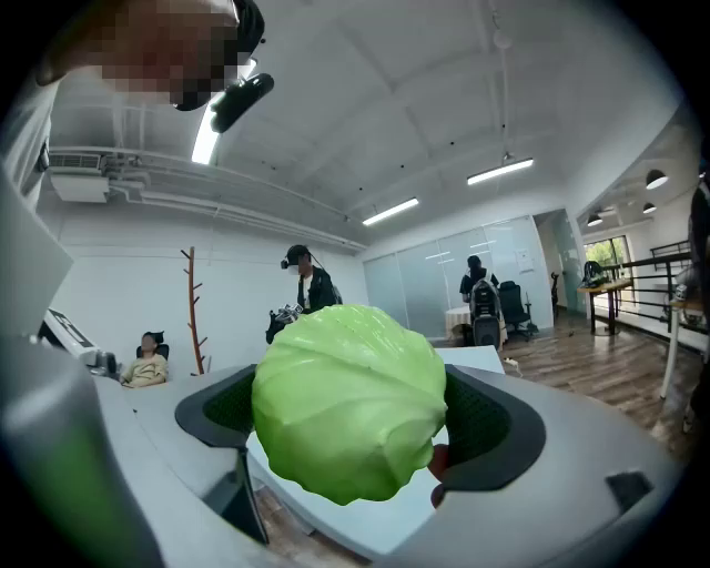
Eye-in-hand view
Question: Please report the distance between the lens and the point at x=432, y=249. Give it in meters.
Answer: About 3.609 m.

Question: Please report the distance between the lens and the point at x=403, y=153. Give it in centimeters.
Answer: About 254.4 cm.

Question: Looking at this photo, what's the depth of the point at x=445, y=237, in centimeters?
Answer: Maybe 343.7 cm.

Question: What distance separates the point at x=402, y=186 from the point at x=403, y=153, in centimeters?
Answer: Straight line: 77.8 cm.

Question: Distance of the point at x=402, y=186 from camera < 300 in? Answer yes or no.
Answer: yes

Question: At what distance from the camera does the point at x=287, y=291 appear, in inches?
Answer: About 113.1 in from the camera.

